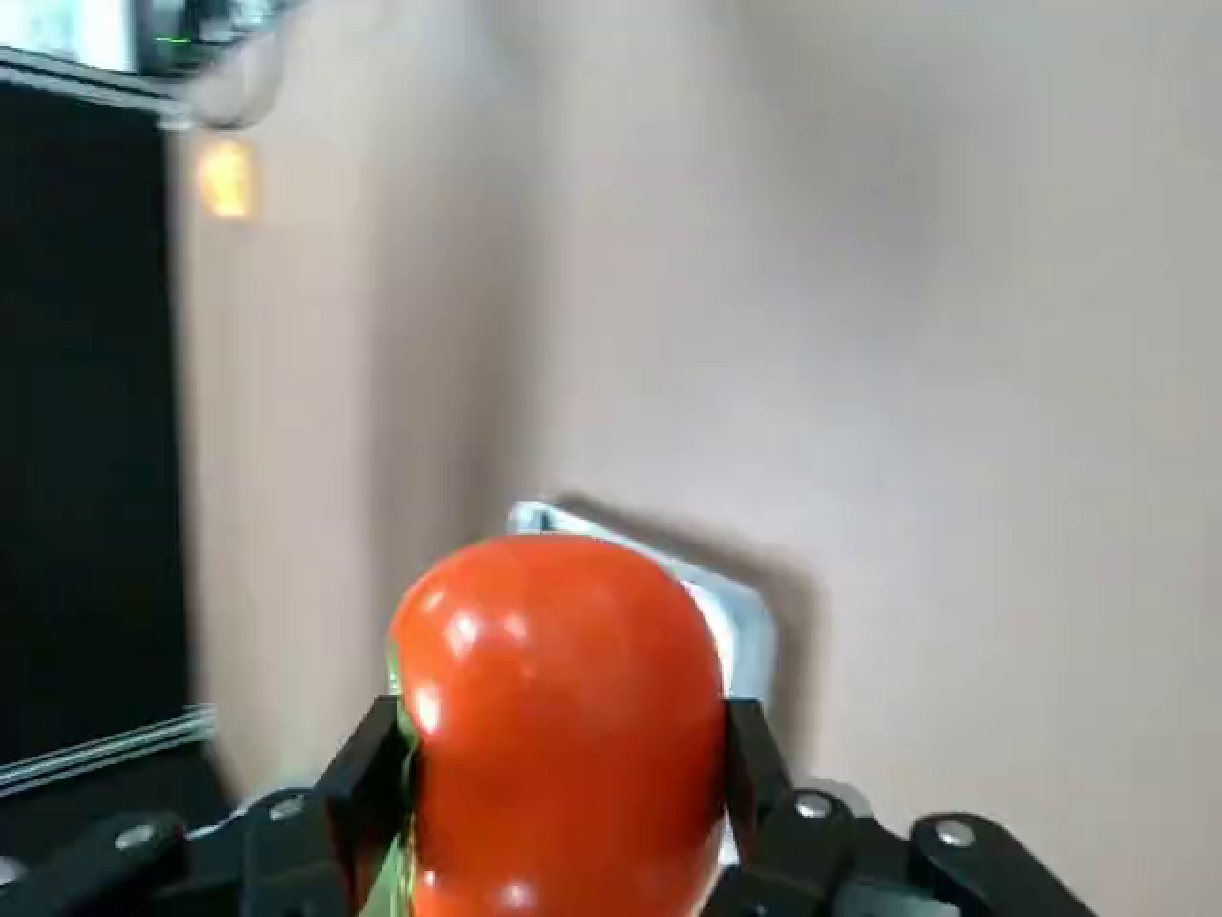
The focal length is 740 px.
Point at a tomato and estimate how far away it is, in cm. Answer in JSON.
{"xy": [562, 673], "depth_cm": 12.4}
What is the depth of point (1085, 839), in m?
0.255
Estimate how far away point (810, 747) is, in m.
0.343
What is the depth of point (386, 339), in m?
0.672
